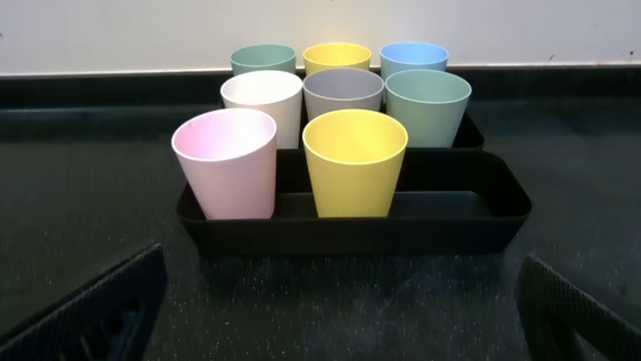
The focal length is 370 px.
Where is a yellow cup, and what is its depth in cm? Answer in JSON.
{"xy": [356, 138], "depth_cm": 29.5}
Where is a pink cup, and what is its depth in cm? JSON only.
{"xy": [224, 139], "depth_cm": 28.7}
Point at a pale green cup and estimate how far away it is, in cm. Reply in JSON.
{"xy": [429, 93], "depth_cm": 35.7}
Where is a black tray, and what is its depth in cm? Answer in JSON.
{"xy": [460, 208], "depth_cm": 32.2}
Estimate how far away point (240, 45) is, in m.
0.46
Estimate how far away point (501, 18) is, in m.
0.44
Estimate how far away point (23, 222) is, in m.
0.32
